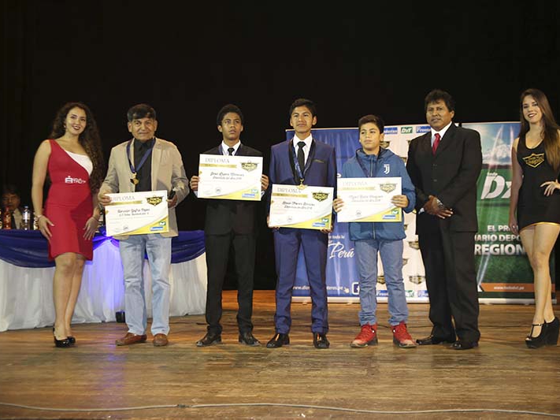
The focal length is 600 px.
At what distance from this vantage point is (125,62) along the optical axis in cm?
890

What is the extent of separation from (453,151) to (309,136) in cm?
97

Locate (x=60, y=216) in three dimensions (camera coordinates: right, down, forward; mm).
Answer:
(-1502, 43, 4145)

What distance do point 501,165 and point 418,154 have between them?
320cm

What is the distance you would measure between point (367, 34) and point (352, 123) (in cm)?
125

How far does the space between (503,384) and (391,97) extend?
6.01 meters

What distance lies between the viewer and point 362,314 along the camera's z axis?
4.10 metres

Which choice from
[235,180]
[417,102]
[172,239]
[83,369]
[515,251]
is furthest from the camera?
[417,102]

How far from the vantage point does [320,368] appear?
3.34 m

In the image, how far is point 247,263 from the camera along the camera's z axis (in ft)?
13.6

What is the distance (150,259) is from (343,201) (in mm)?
1421

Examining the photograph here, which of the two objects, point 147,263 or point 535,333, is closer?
point 535,333

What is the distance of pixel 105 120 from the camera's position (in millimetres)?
8882

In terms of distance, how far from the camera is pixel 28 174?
346 inches

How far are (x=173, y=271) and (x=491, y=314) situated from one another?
10.5ft

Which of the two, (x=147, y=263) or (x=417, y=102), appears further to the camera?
(x=417, y=102)

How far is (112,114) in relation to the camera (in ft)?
29.2

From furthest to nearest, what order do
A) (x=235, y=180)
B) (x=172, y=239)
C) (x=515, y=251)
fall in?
1. (x=515, y=251)
2. (x=172, y=239)
3. (x=235, y=180)

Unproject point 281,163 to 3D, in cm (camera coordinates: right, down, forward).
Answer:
(1, -32, 413)

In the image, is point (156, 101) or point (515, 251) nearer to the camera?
point (515, 251)

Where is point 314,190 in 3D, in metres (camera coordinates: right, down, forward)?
(0.23, -0.13, 3.94)

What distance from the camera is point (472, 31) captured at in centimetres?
816

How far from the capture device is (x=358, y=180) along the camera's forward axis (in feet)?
12.9
